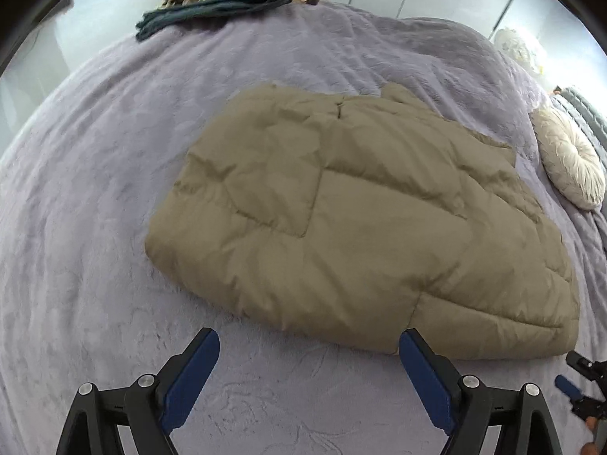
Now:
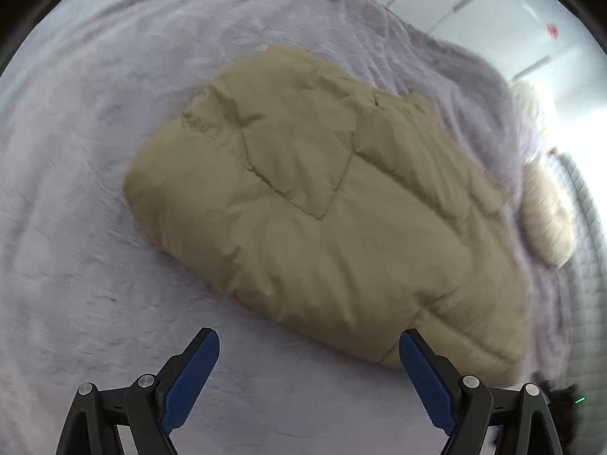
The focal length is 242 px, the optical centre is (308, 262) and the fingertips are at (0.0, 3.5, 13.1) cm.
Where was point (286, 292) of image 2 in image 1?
[282, 305]
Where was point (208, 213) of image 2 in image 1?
[208, 256]
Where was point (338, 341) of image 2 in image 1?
[345, 340]
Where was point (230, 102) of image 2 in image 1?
[207, 162]
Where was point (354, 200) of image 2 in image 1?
[329, 211]
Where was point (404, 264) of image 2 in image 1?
[386, 257]
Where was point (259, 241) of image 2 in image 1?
[253, 268]
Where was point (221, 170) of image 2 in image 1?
[211, 220]
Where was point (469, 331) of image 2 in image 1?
[485, 306]
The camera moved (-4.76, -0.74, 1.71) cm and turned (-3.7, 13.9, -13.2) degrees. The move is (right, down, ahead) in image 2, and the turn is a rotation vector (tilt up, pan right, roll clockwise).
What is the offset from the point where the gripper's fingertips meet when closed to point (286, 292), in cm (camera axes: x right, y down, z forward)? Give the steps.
Match in image 1: (282, 305)
Lens distortion: small
Without the rotation = (282, 305) rotated by (3.7, -13.9, 13.2) degrees = (213, 277)
Disparity in x = 213 - 286 = -73 px
Pixels from centre = 213 - 308 = -95 px
Depth = (focal length · move right - pixels from centre · move ahead) / disparity = (242 · (-4.76) - (-95) · 1.71) / (-73) = (-1151.92 - (-162.45)) / (-73) = -989.47 / (-73) = 13.6 cm
Right of the camera = (x - centre x) · depth / focal length = (286 - 308) · 13.6 / 242 = -1.2 cm
Down from the camera = (y - centre y) · depth / focal length = (292 - 262) · 13.6 / 242 = 1.7 cm
From the fingertips = (right, down, depth) - fingertips = (-1.2, 1.7, 13.6) - (0.0, 3.5, 13.1) = (-1.2, -1.8, 0.5) cm
If I closed now, would that point be between the fingertips? maybe
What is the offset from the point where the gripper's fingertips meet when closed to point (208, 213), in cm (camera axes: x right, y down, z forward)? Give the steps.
Match in image 1: (208, 256)
Lens distortion: small
Without the rotation = (208, 256) rotated by (3.7, -13.9, 13.2) degrees = (136, 205)
Disparity in x = 136 - 208 = -72 px
Pixels from centre = 136 - 308 = -172 px
Depth = (focal length · move right - pixels from centre · move ahead) / disparity = (242 · (-4.76) - (-172) · 1.71) / (-72) = (-1151.92 - (-294.12)) / (-72) = -857.8 / (-72) = 11.9 cm
Right of the camera ≈ -5.3 cm
Down from the camera ≈ -2.6 cm
From the fingertips = (right, down, depth) - fingertips = (-5.3, -2.6, 11.9) - (0.0, 3.5, 13.1) = (-5.3, -6.1, -1.2) cm
If I closed now, would that point be between the fingertips? no
